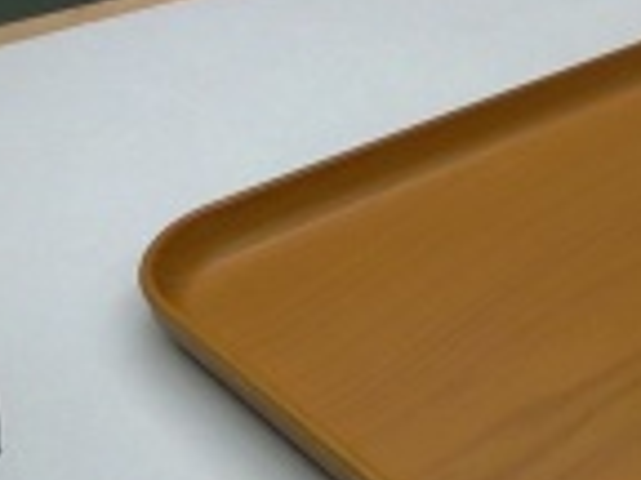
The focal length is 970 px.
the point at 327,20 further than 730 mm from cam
No.
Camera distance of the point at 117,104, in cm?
Around 36.8 cm.
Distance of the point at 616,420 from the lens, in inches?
Around 7.4 in.
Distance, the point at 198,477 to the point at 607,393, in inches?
Around 3.3 in.
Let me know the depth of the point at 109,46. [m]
Around 0.429 m.
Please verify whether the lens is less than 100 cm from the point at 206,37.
Yes.
